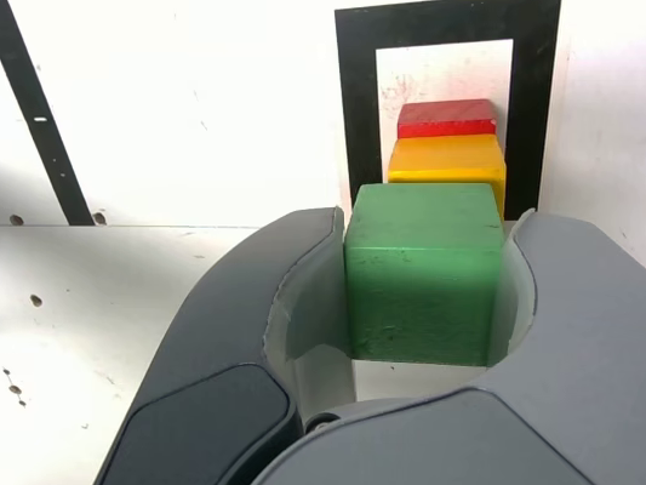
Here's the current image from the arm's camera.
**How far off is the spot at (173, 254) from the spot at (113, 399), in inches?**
~6.6 in

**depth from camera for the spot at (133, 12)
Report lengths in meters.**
The camera is 0.240 m from the spot at (133, 12).

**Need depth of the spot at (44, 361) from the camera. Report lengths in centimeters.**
Estimated at 38.8 cm.

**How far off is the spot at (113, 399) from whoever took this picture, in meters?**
Its depth is about 0.392 m.

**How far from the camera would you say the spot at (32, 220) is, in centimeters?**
31.8 cm, roughly.

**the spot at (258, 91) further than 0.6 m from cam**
no

